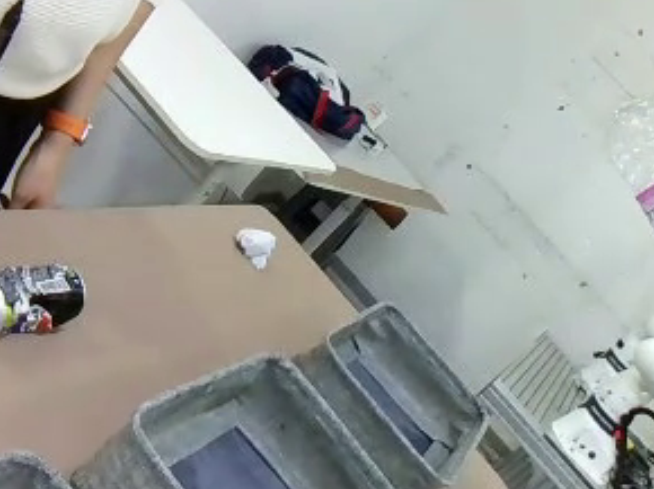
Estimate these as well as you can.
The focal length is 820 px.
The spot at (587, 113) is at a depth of 363 cm.
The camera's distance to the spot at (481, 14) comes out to 381 cm.
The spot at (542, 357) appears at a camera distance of 266 cm.
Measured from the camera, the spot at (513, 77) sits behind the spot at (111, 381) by 304 cm.
